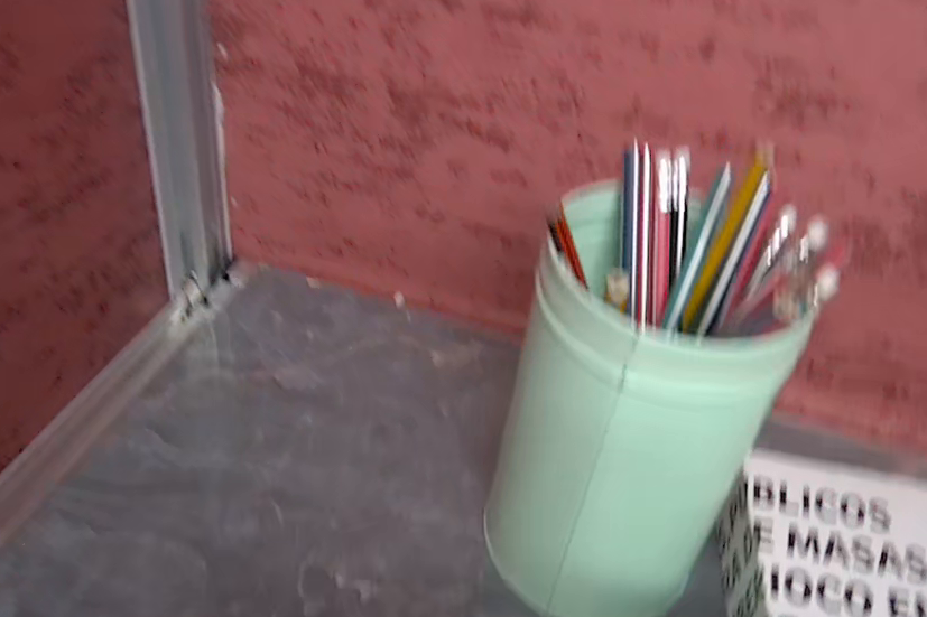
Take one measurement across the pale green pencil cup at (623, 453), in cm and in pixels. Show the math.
True size ≈ 9.2 cm
Edges: (506, 420), (729, 484)
Size in pixels = √((729 − 506)² + (484 − 420)²) = 232 px
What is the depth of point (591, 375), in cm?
26.6
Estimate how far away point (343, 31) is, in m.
0.436
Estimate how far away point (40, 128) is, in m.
0.383
